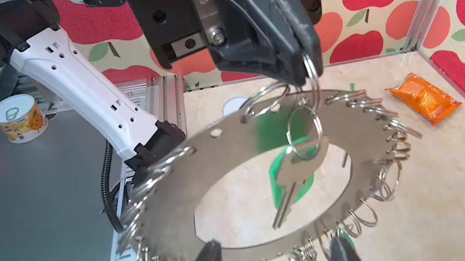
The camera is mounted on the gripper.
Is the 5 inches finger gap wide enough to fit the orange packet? Yes
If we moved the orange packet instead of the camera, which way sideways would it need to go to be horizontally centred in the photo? Left
